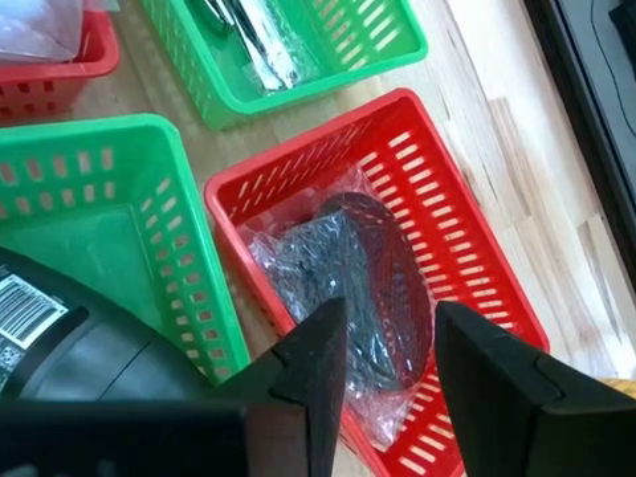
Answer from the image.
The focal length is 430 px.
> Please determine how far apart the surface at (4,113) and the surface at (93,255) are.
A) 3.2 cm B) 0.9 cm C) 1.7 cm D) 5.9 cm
D) 5.9 cm
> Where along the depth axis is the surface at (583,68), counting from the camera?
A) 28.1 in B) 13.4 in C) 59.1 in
B) 13.4 in
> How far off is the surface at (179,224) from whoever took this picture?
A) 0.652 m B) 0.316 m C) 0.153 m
C) 0.153 m
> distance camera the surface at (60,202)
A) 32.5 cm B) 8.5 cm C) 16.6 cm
C) 16.6 cm
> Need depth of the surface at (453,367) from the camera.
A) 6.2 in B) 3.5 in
B) 3.5 in
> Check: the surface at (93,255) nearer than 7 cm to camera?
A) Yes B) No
B) No
